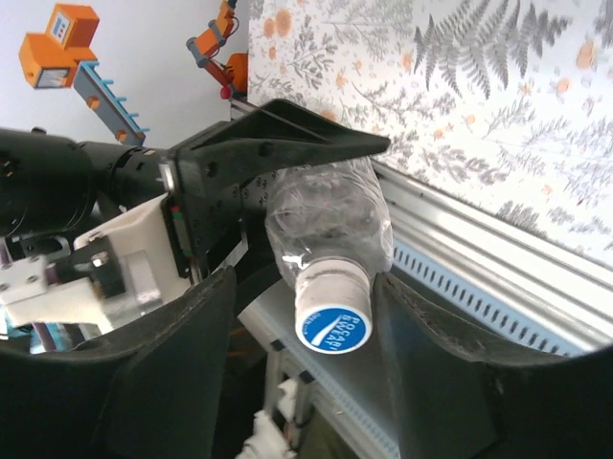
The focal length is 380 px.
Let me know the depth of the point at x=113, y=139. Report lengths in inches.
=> 26
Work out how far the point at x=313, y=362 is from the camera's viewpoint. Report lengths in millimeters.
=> 807
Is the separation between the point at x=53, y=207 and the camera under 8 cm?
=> no
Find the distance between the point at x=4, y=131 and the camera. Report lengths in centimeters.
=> 18
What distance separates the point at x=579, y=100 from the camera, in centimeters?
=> 33
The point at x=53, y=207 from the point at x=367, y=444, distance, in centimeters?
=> 73
